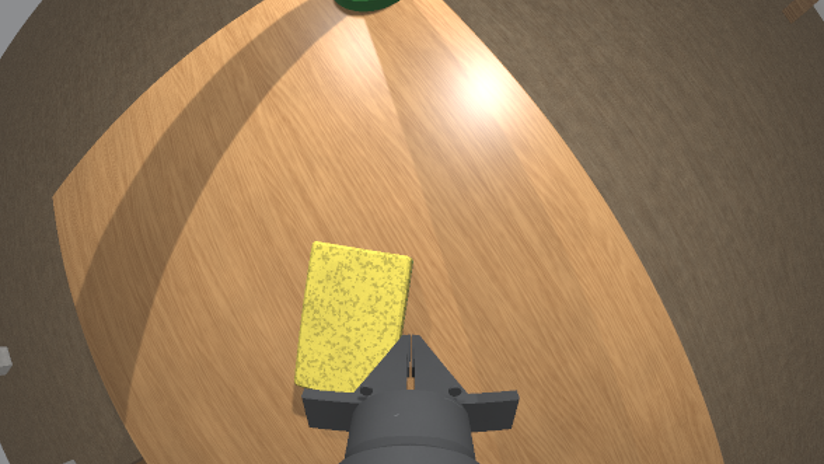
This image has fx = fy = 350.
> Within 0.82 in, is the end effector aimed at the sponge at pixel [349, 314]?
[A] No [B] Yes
A
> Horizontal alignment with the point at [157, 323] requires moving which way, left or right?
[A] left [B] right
A
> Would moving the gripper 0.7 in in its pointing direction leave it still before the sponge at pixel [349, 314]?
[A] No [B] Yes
B
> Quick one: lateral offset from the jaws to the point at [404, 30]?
left: 0.3 in
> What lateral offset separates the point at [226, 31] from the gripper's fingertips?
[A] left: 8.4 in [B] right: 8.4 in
A
